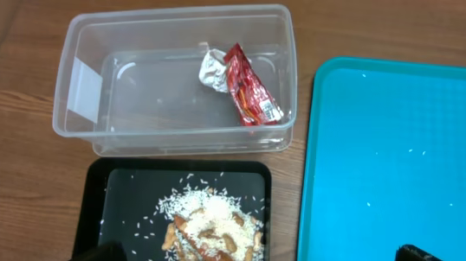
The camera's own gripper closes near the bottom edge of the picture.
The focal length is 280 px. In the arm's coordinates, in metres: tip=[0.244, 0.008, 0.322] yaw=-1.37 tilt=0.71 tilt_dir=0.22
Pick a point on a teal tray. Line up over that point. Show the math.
Teal tray: at (410, 182)
Where the gripper would land: (264, 237)
Error right in the image ≈ 0.222 m
Error up in the image ≈ 0.081 m
Image right, in the arm's axes = (cos(yaw), sin(yaw)) = (cos(-1.37), sin(-1.37)) = (0.199, -0.980)
Image up, in the arm's axes = (-sin(yaw), cos(yaw)) = (0.980, 0.199)
Move = error right * image right + error up * image up = 0.222 * (0.199, -0.980) + 0.081 * (0.980, 0.199) = (0.124, -0.201) m
New position = tip + move = (0.244, 0.008) + (0.124, -0.201) = (0.368, -0.193) m
Length of the move = sqrt(0.124^2 + (-0.201)^2) = 0.236 m
Lined up before the move (within 0.02 m)? 0.236 >= 0.02, so no
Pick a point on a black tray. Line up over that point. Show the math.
Black tray: at (128, 182)
Where the gripper would land: (264, 237)
Error right in the image ≈ -0.214 m
Error up in the image ≈ 0.078 m
Image right, in the arm's axes = (cos(yaw), sin(yaw)) = (cos(-1.37), sin(-1.37)) = (0.199, -0.980)
Image up, in the arm's axes = (-sin(yaw), cos(yaw)) = (0.980, 0.199)
Move = error right * image right + error up * image up = -0.214 * (0.199, -0.980) + 0.078 * (0.980, 0.199) = (0.034, 0.225) m
New position = tip + move = (0.244, 0.008) + (0.034, 0.225) = (0.278, 0.233) m
Length of the move = sqrt(0.034^2 + 0.225^2) = 0.228 m
Lined up before the move (within 0.02 m)? 0.228 >= 0.02, so no
